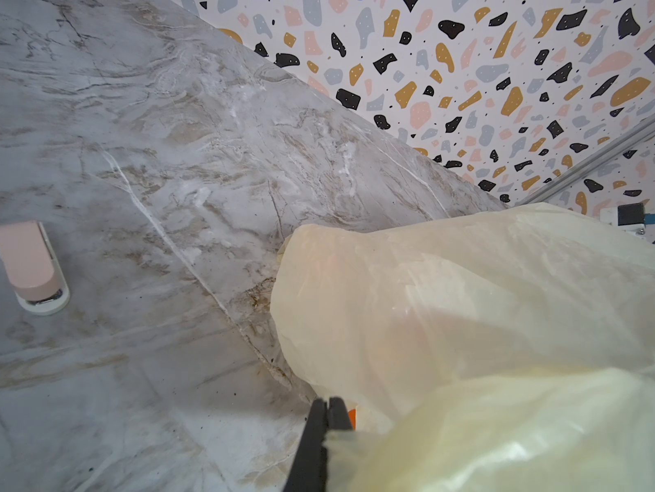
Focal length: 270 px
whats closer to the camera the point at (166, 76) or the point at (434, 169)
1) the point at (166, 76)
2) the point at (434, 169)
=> 1
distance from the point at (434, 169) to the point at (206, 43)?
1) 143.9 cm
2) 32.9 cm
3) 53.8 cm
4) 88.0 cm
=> 3
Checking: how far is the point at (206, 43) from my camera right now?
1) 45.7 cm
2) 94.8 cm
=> 1
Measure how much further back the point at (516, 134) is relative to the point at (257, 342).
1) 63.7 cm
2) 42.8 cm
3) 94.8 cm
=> 2
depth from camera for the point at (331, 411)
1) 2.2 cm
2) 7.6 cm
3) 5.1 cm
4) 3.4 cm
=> 2
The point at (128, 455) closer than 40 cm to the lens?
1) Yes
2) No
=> 1
